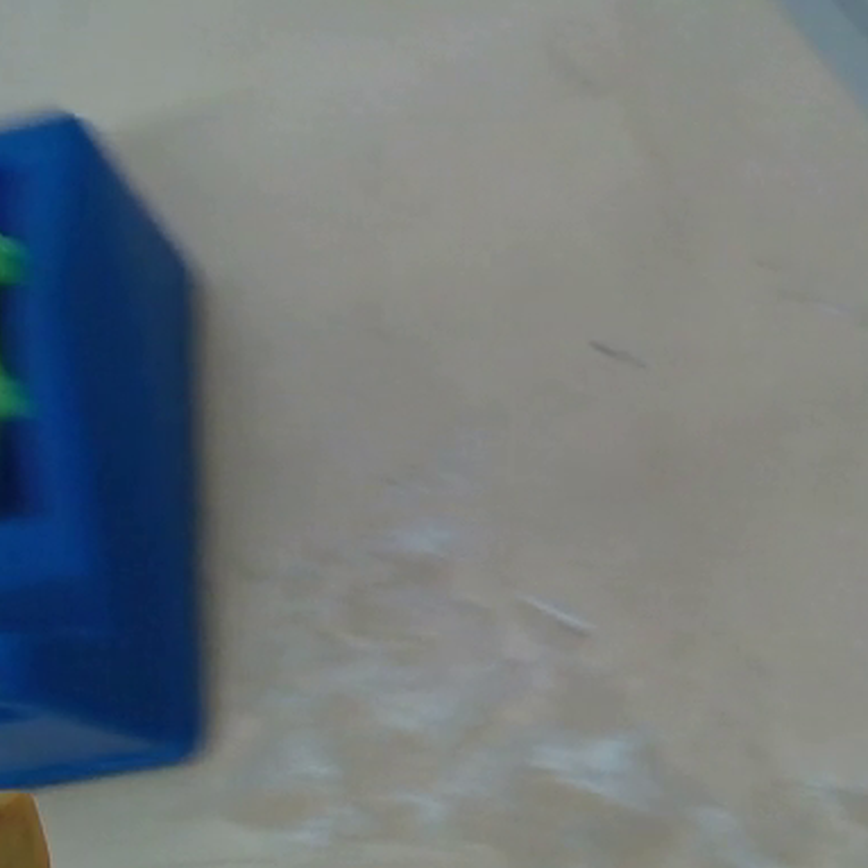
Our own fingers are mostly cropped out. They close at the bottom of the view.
Is the blue tape dispenser seen at (28, 454) positioned less than 8 cm from the arm's fingertips? Return a boolean.
Answer: False
